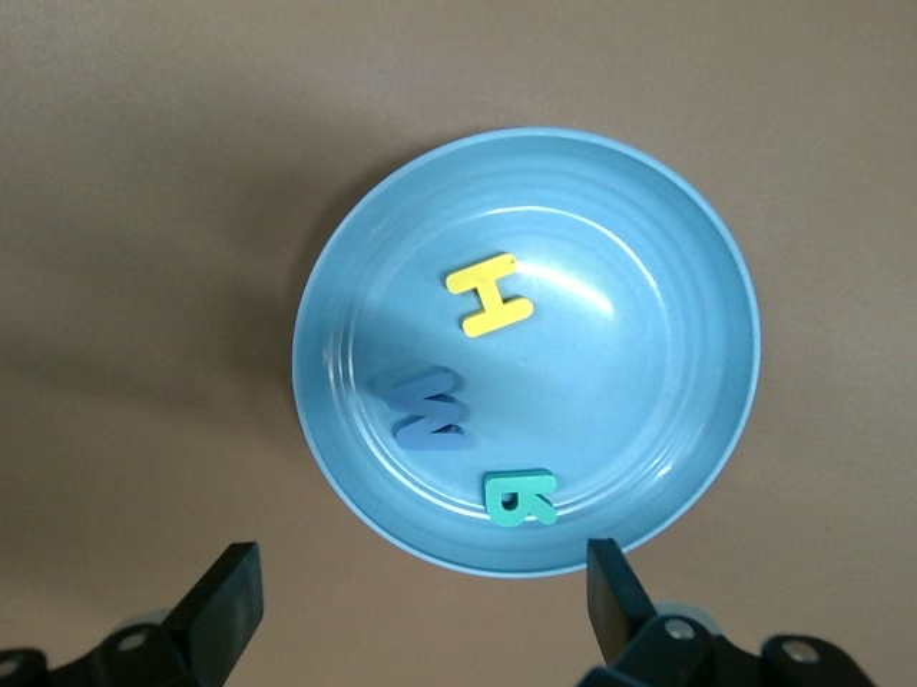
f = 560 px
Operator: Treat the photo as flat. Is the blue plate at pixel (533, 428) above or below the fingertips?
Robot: above
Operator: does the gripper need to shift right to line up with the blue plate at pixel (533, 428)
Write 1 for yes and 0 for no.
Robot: 1
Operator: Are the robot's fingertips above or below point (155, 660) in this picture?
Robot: above
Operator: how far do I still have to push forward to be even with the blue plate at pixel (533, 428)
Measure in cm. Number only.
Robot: 9.8
